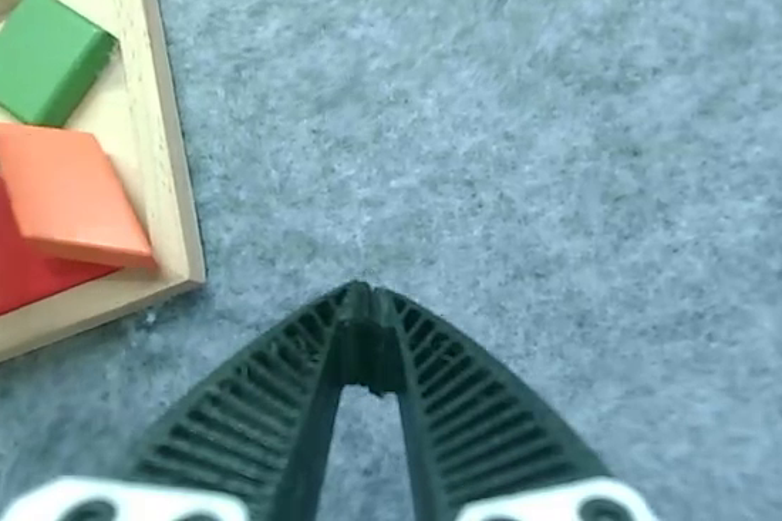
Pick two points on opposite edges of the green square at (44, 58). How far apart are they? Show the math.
Actual span ≈ 3.4 cm
Opposite edges: (8, 111), (75, 13)
Span in pixels = sqrt((75 - 8)^2 + (111 - 13)^2) = 119 px
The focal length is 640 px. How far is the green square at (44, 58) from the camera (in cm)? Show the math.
Distance = focal length * actual span / span in pixels = 640 * 3.4 / 119 = 18.3 cm
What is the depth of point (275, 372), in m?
0.101
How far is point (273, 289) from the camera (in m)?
0.161
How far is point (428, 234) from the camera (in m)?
0.155
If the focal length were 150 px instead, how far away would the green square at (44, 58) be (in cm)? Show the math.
Distance = focal length * actual span / span in pixels = 150 * 3.4 / 119 = 4.3 cm
